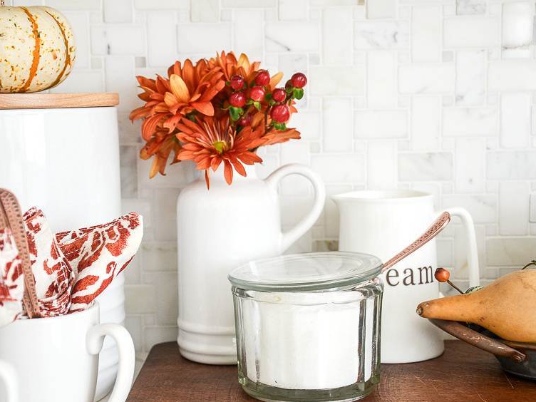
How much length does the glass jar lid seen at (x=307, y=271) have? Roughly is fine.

About 11 cm

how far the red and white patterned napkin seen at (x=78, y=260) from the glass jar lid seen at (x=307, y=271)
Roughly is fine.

About 17 cm

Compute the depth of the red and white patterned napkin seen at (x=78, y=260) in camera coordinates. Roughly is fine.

About 73 cm

